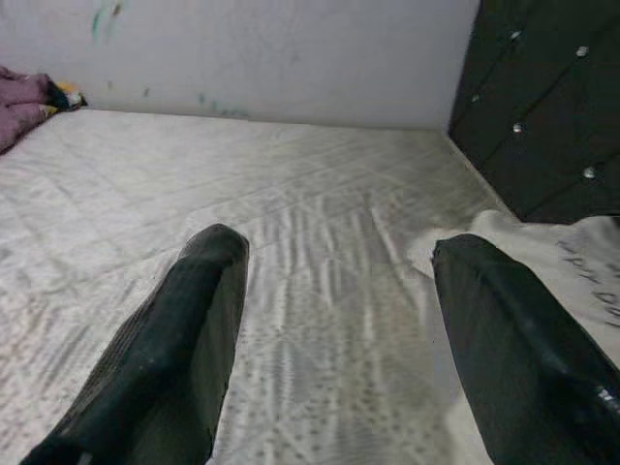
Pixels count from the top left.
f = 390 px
The camera is separated from the point at (222, 23) by 48 inches.
From where the picture was taken, the point at (253, 311) is about 24 inches away.
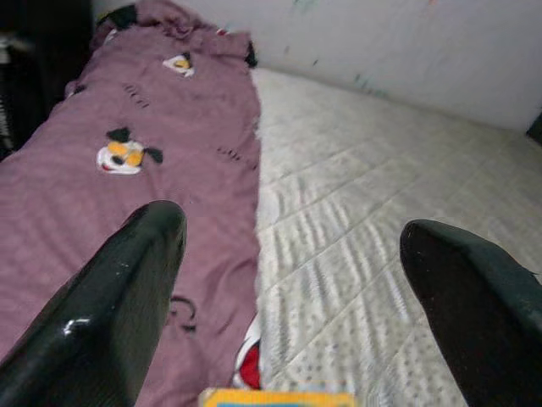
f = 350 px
The camera is separated from the point at (433, 201) by 34 inches.
From where the picture was taken, the point at (229, 241) is about 21 inches away.
